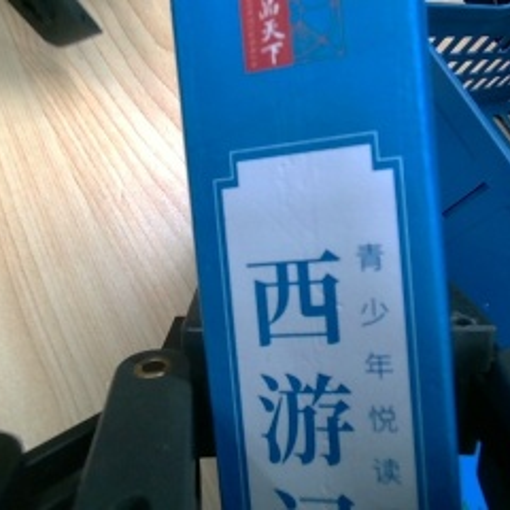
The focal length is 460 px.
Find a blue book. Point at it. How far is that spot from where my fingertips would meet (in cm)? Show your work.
Where the fingertips would meet: pixel (315, 290), depth ~ 11.2 cm
Blue book: pixel (307, 92), depth ~ 6.4 cm
Ahead = object depth - fingertip depth = 6.4 - 11.2 = -4.8 cm
Right of the fingertips ~ -0.5 cm
Down from the fingertips ~ -3.1 cm
Total distance = sqrt(ahead**2 + right**2 + down**2) = sqrt((-4.8)**2 + (-0.5)**2 + (-3.1)**2) = 5.7 cm
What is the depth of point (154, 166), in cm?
21.5
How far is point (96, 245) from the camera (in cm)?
18.5
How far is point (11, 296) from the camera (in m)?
0.163
